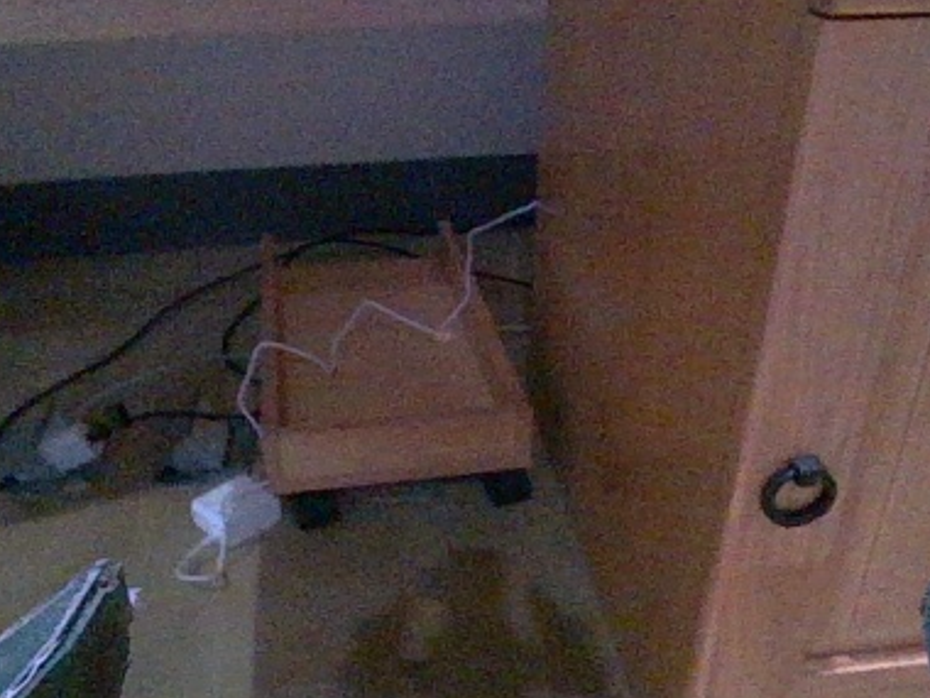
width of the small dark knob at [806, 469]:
3.8 cm
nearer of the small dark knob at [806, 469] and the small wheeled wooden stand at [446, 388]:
the small dark knob
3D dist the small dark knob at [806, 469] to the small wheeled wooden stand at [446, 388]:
54.8 cm
